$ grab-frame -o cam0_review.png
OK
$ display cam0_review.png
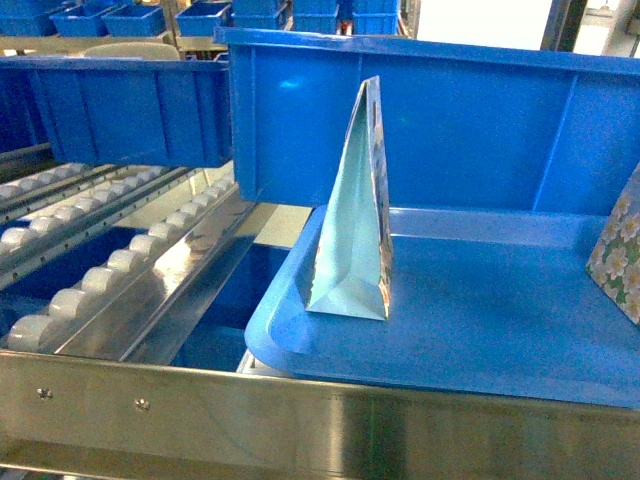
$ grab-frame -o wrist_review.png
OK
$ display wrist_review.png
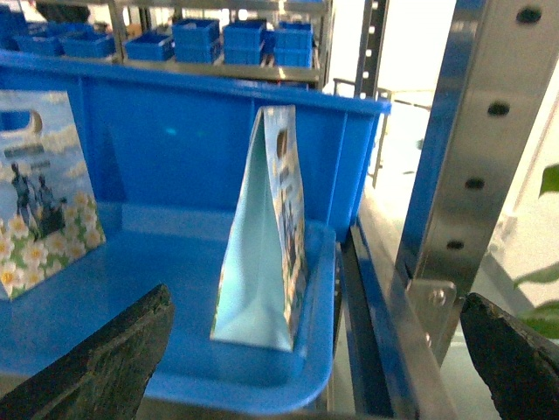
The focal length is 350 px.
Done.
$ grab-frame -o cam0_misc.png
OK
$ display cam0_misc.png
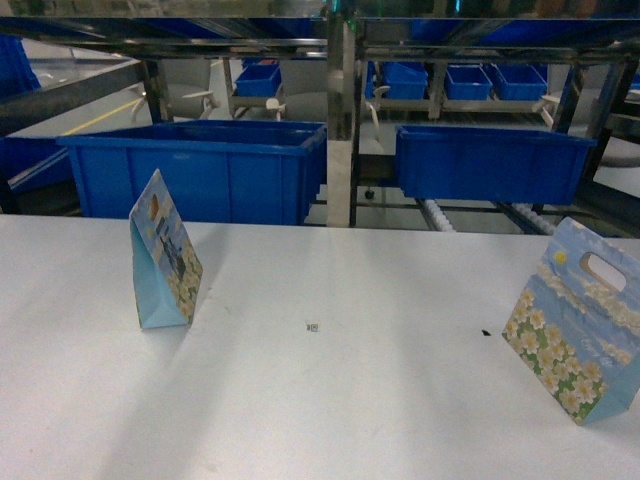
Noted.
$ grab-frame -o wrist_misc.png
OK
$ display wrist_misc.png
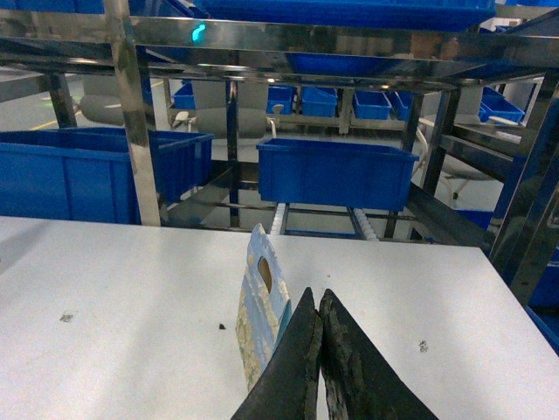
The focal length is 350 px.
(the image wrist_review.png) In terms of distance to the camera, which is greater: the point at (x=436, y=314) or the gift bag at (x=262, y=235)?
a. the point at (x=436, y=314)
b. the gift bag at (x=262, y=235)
a.
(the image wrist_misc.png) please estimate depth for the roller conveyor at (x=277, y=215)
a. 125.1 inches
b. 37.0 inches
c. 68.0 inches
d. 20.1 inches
b.
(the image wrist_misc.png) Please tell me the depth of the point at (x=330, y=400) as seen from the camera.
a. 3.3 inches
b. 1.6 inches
a.
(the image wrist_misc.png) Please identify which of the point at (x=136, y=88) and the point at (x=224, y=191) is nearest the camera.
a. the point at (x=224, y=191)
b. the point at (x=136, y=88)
b.
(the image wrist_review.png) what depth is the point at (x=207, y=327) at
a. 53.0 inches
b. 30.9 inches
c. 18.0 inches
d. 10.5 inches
d.
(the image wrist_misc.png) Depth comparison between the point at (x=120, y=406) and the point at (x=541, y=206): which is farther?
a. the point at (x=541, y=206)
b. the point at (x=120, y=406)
a.
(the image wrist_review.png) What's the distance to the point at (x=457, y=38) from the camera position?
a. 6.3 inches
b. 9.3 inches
b.
